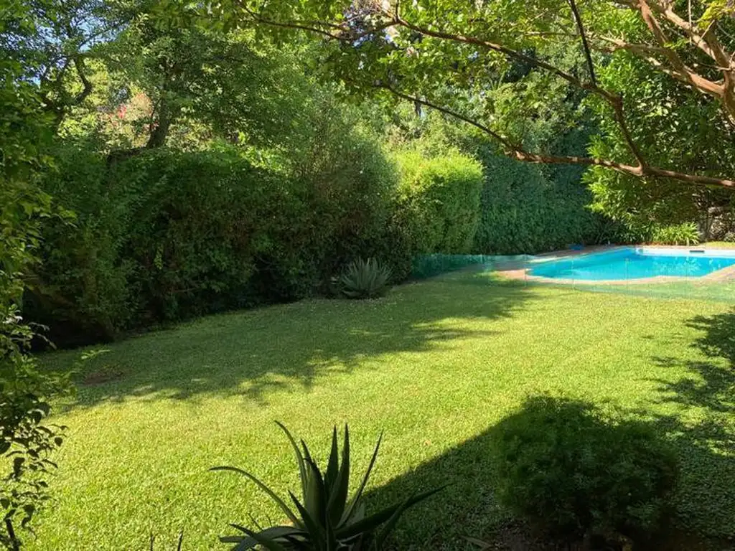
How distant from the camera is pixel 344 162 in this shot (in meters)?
10.6

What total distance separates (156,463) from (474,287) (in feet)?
28.0

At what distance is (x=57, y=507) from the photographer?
3.16 metres

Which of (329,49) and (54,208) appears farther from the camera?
(329,49)

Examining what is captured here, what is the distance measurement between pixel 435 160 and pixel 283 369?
30.4ft

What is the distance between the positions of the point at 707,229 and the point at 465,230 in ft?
27.0

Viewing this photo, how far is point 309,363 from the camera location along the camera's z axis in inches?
236

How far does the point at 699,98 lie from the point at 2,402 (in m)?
5.45

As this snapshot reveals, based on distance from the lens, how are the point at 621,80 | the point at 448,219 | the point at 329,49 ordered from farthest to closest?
the point at 448,219 → the point at 621,80 → the point at 329,49

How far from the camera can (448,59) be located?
3.38 m

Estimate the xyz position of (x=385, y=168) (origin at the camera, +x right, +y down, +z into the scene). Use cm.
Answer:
(39, -235, 1114)

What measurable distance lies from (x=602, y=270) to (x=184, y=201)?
1072 cm

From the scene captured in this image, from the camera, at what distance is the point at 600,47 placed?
400 centimetres

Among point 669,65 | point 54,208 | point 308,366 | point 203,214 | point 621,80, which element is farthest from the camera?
point 203,214

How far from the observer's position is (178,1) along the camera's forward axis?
8.24 ft

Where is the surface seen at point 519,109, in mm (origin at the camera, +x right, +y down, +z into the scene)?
(1157, -1267, 3844)

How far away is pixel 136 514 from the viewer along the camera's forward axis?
10.1ft

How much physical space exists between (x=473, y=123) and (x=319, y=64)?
1.03 m

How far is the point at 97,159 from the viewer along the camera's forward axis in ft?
22.4

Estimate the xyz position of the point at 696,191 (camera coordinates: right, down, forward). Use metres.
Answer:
(3.14, -0.80, 4.80)

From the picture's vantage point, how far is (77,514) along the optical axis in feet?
10.1

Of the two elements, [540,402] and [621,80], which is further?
[621,80]
